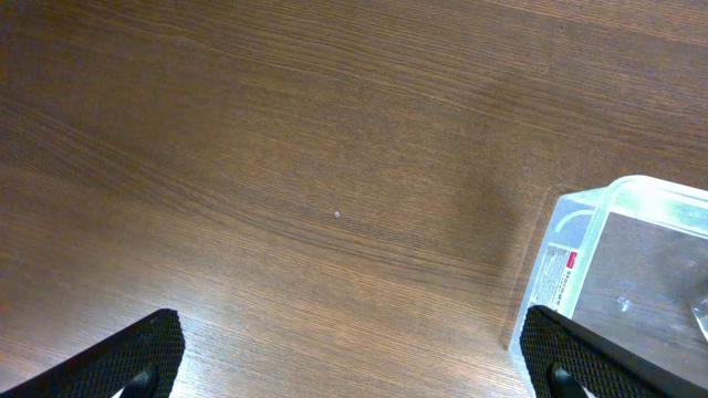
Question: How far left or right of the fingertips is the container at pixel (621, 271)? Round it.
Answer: 24 cm to the right

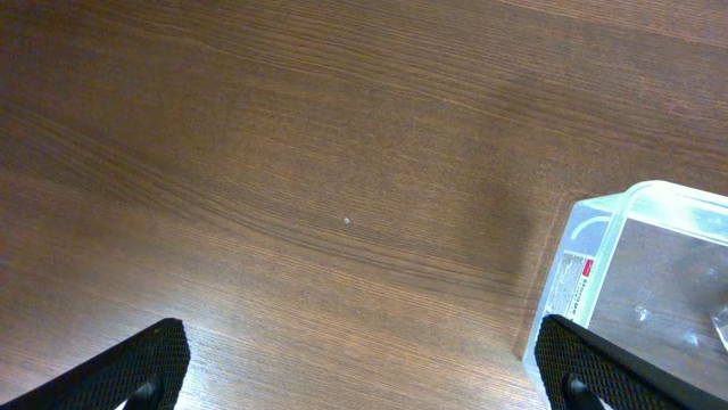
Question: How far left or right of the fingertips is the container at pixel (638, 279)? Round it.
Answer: 24 cm to the right

